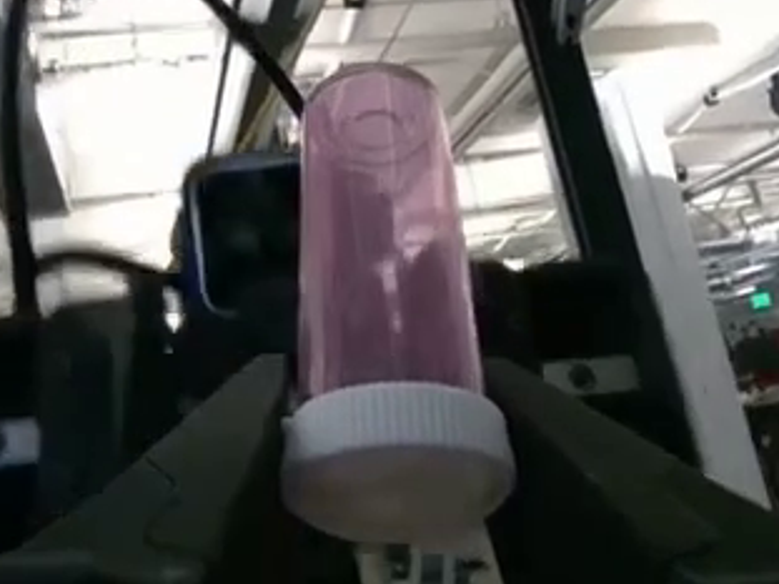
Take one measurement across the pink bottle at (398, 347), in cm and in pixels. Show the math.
Physical size ≈ 6.3 cm
Endpoints: (398, 68), (398, 542)
Size in the image = 542 - 68 = 474 px
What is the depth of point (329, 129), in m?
0.113
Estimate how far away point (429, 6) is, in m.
3.319
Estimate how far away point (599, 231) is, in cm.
59.8
